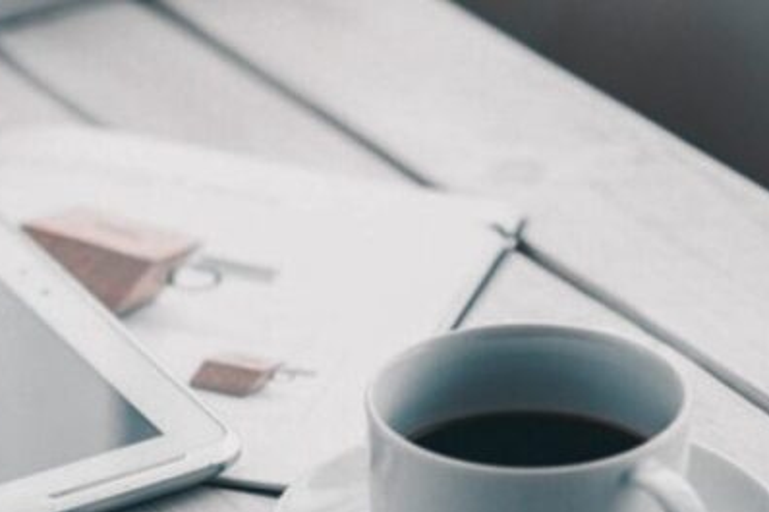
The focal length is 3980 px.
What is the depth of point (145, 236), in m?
1.387
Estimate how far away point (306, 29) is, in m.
1.572
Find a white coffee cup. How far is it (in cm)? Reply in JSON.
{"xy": [530, 503], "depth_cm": 112.8}
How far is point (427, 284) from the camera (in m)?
1.361
